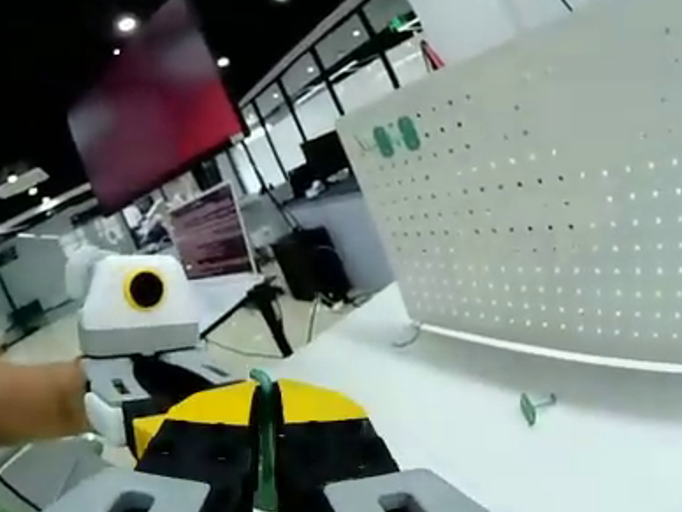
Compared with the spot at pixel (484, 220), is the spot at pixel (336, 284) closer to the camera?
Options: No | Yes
No
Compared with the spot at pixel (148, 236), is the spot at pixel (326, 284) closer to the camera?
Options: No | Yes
Yes
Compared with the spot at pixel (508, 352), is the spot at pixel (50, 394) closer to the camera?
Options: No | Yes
Yes
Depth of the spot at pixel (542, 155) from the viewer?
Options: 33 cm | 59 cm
33 cm
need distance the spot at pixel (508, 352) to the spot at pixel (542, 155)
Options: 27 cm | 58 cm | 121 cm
27 cm
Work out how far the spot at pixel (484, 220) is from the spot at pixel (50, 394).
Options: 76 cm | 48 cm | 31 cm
48 cm
